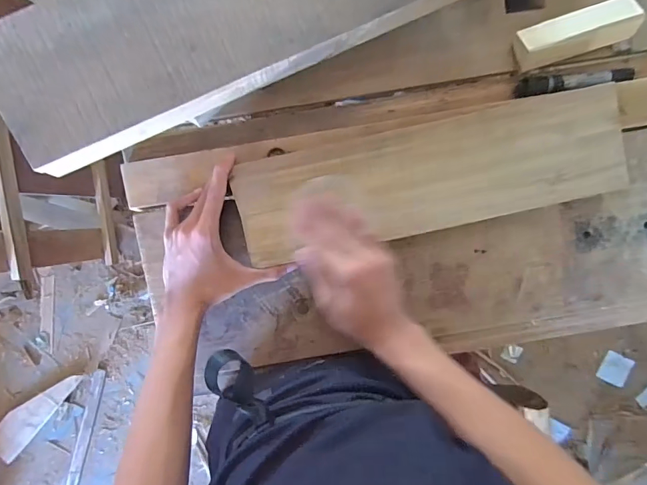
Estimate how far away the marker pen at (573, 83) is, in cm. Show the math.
Edges: (514, 88), (634, 70)
True size across the view ≈ 14.2 cm
Size in the image = √((634 - 514)² + (88 - 70)²) = 121 px
Focal length ≈ 410 px
Depth = focal length · true size / size in the image = 410 · 14.2 / 121 = 48.1 cm
